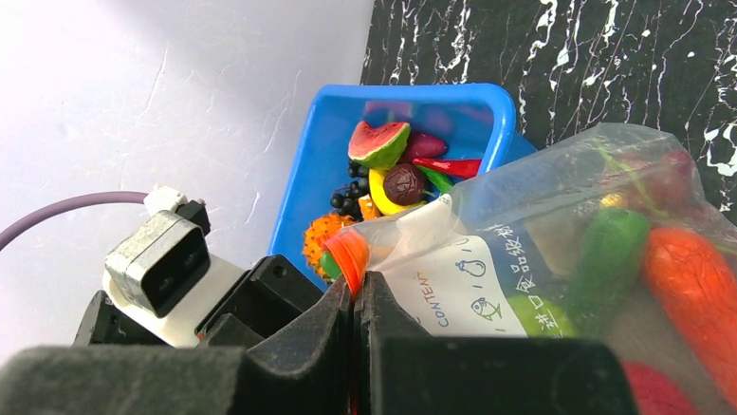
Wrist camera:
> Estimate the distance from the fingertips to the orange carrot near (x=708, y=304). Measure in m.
0.209m away.
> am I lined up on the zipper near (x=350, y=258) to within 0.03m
yes
